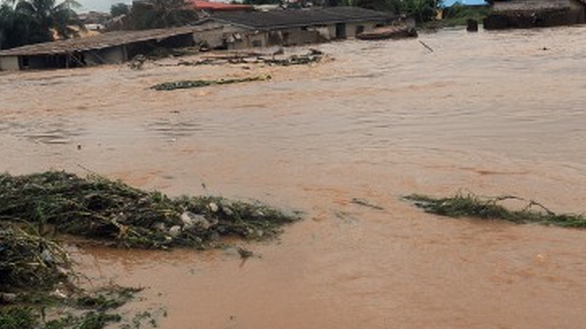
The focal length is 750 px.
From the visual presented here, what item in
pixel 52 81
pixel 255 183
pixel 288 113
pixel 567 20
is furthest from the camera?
pixel 567 20

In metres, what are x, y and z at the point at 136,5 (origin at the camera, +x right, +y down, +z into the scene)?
(-9.98, -10.17, 48.34)

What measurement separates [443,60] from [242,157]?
1668 cm

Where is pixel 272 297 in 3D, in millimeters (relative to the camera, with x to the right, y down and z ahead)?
(-164, 1054, 5980)

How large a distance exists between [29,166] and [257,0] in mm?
66554

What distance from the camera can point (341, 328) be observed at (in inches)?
211

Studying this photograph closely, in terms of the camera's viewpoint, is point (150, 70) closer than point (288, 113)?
No

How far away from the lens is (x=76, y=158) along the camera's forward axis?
1248 cm

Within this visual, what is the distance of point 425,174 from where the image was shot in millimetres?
9784

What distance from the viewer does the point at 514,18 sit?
141 ft

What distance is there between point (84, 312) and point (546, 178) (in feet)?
19.2

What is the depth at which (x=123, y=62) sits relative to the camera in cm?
3603

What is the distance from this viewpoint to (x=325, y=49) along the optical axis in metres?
37.4

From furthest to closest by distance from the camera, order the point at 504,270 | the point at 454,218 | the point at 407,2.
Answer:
the point at 407,2 > the point at 454,218 > the point at 504,270

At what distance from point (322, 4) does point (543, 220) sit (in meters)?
64.2

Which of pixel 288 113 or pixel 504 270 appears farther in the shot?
pixel 288 113

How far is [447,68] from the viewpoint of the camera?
935 inches

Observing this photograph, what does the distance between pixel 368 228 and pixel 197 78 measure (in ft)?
61.7

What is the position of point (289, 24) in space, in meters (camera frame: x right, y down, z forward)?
(-0.17, -7.72, 41.44)

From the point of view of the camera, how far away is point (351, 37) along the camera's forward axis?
4627cm

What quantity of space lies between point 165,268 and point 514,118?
8.65 m

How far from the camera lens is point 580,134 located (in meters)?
11.5

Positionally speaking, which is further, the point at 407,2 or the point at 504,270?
the point at 407,2
